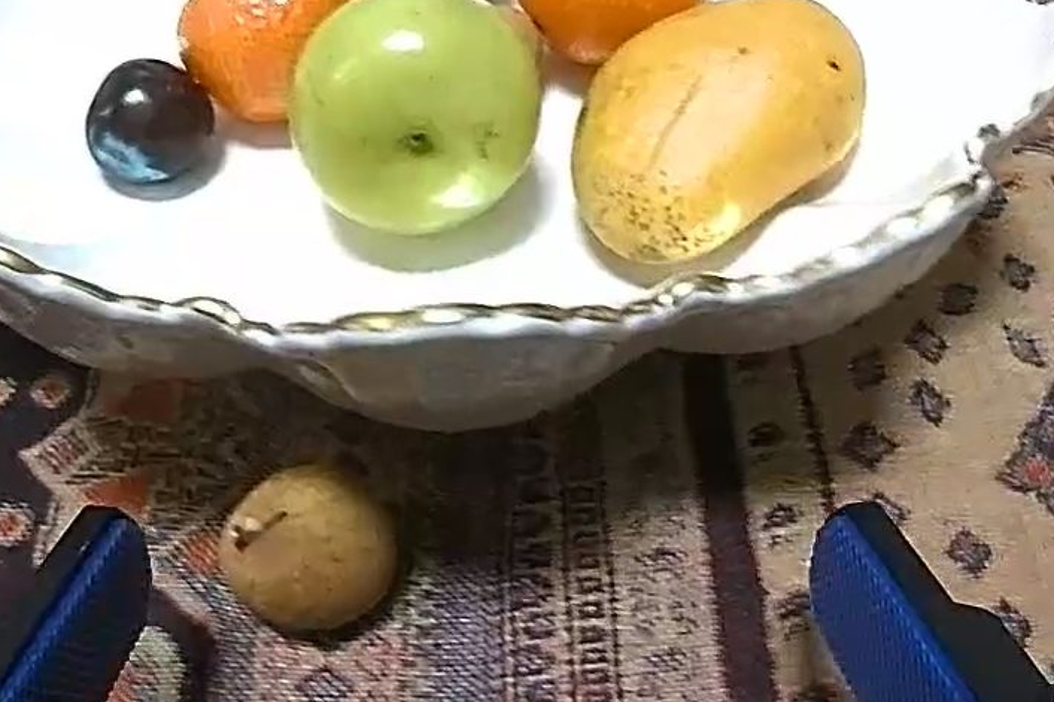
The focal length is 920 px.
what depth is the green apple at roughly 15.8 centimeters
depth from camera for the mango roughly 16.2 centimeters
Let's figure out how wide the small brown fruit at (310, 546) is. roughly 2.5 centimeters
